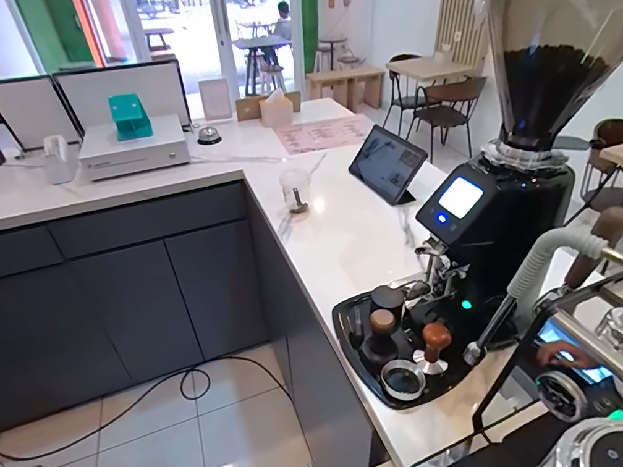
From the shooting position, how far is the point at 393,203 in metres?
1.052

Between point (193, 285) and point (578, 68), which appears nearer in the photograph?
point (578, 68)

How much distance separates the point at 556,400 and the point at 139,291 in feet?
4.332

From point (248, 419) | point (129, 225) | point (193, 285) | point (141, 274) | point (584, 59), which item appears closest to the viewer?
point (584, 59)

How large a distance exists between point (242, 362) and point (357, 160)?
1092mm

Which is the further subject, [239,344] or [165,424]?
[239,344]

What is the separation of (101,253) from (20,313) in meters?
0.309

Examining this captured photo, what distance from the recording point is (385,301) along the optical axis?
2.380 ft

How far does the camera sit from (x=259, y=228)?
1451 millimetres

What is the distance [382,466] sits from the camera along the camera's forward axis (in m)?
0.614

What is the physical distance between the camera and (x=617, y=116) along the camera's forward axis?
183.0cm

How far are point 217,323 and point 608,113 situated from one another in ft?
7.016

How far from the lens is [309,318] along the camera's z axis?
5.683 feet

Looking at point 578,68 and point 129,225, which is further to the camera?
point 129,225

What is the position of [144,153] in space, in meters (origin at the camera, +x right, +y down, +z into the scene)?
(-0.532, -0.255, 1.185)

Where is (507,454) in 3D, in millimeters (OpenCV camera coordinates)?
(236, 266, 447)

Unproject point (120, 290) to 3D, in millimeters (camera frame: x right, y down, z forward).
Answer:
(-683, 204, 1325)

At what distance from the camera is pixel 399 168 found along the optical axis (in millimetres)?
1037

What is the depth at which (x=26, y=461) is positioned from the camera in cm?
134.0

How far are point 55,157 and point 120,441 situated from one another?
108.5 cm

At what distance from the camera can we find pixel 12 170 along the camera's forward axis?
124.0cm

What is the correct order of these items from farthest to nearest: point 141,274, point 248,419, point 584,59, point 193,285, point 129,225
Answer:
point 248,419, point 193,285, point 141,274, point 129,225, point 584,59

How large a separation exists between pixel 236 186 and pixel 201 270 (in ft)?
1.315
